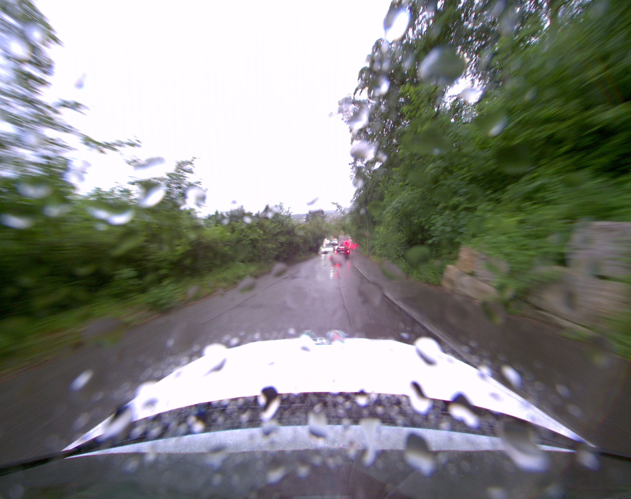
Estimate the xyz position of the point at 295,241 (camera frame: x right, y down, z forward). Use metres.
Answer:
(-2.00, -0.50, 19.04)

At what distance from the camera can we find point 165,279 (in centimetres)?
691

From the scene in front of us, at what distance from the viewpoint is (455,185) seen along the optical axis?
26.2 ft

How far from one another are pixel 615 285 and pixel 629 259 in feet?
1.08

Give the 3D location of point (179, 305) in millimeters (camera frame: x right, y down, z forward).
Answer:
(-3588, 1459, 6045)

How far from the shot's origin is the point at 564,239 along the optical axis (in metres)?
3.72

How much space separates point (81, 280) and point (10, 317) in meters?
0.93

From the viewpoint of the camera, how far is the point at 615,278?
2.88 m

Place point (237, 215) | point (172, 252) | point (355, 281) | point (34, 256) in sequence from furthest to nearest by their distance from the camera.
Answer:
point (237, 215)
point (355, 281)
point (172, 252)
point (34, 256)

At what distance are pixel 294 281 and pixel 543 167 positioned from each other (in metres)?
8.44

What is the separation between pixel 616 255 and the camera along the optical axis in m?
2.86

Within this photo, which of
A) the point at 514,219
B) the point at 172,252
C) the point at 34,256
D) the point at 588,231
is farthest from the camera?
the point at 172,252

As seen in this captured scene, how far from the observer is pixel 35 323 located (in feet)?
12.2

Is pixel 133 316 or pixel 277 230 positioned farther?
pixel 277 230

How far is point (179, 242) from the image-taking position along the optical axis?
7.49m

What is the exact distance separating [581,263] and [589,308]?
2.06 feet

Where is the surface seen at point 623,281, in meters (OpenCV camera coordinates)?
(3.57, 0.39, 2.77)

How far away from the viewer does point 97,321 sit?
4200 mm

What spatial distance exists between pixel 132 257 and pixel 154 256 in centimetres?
47

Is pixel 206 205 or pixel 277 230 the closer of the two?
pixel 206 205

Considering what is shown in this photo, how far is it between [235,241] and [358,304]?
8.43m

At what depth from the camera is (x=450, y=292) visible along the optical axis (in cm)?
618

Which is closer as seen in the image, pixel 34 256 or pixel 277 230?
pixel 34 256
